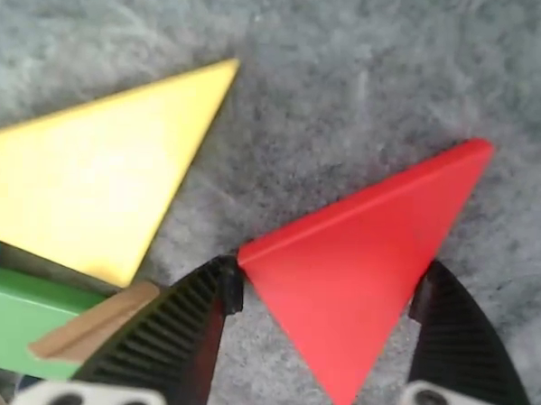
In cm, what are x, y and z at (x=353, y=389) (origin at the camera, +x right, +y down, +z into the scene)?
(2.8, 6.4, 14.3)

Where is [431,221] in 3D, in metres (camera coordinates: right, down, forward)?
(0.042, 0.005, 0.107)

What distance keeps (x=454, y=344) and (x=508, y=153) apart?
0.165ft

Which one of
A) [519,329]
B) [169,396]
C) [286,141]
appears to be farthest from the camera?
[519,329]

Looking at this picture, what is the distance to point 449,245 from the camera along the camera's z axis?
119mm

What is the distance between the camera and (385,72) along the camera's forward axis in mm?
96

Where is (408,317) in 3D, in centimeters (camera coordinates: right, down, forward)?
(4.3, 3.6, 13.0)

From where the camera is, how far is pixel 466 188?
104mm

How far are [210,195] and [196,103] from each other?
0.093 feet

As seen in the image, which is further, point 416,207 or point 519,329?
point 519,329

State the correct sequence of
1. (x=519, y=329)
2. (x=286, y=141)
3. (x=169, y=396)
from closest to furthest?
(x=169, y=396)
(x=286, y=141)
(x=519, y=329)

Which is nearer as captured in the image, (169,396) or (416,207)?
(169,396)

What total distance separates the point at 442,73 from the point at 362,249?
4.8 centimetres

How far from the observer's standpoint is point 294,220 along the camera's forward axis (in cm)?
11.5

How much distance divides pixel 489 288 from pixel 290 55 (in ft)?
0.298

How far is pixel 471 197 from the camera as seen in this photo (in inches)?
4.38

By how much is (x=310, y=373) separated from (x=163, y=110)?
103mm

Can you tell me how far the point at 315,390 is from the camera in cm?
14.8

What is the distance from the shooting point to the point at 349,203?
108 mm

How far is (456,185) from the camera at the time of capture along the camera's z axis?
0.338 feet

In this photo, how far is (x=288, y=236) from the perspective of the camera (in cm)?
11.0

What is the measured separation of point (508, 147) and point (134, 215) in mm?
96

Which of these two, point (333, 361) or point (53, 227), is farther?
point (333, 361)
